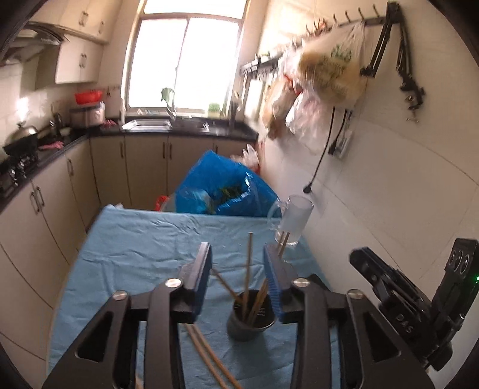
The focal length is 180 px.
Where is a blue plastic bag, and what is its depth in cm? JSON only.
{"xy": [213, 173], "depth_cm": 83.1}
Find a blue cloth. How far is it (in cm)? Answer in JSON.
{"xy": [132, 250], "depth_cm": 42.6}
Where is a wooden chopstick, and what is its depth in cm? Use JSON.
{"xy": [235, 296], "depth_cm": 28.8}
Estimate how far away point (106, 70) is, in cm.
118.5
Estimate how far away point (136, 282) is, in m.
0.353
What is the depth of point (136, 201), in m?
1.536
